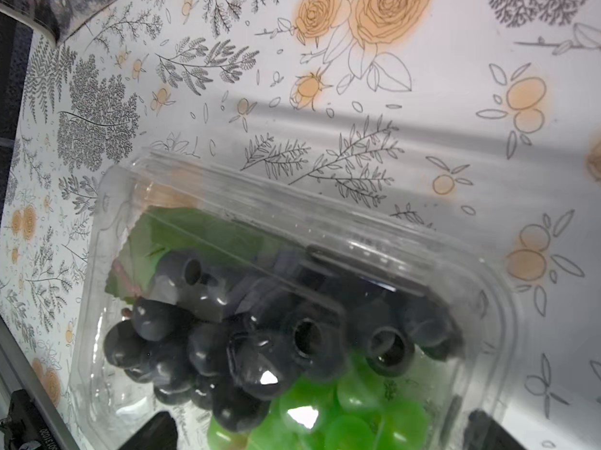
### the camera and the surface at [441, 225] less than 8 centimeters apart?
No

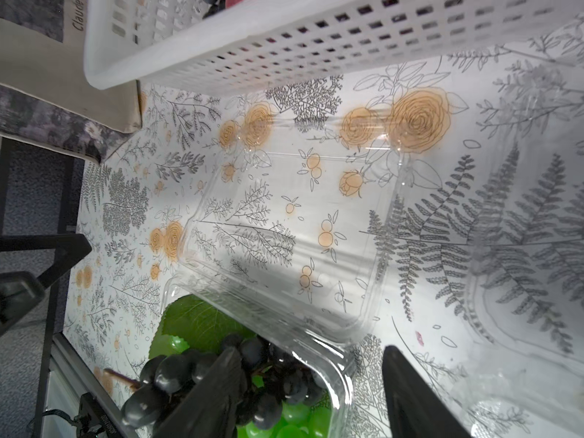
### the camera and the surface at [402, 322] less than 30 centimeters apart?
Yes

